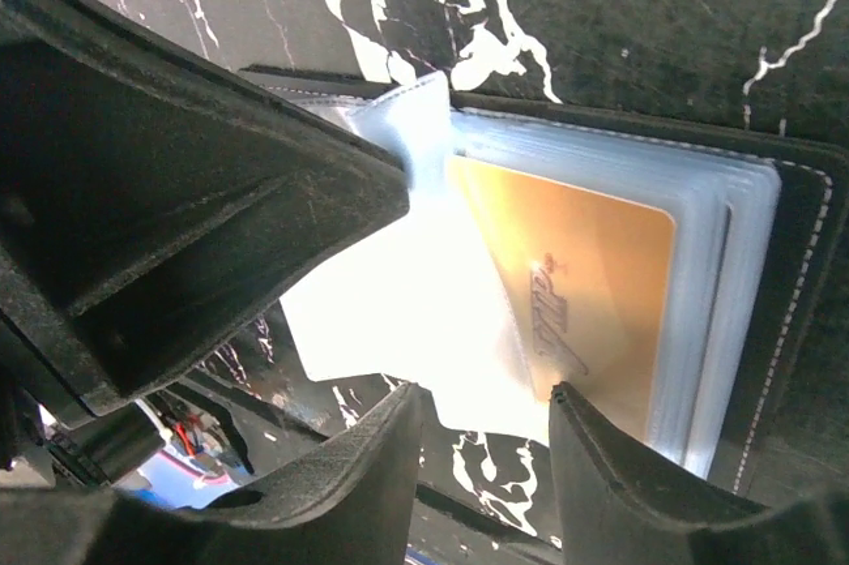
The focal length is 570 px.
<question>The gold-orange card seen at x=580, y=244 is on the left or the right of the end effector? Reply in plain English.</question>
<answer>In the photo, the gold-orange card seen at x=580, y=244 is found to the right of the gripper.</answer>
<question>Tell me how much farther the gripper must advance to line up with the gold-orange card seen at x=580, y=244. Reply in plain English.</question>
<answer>The forward offset of the gold-orange card seen at x=580, y=244 from the gripper's fingertips along the gripper's axis is 0.006 m.</answer>
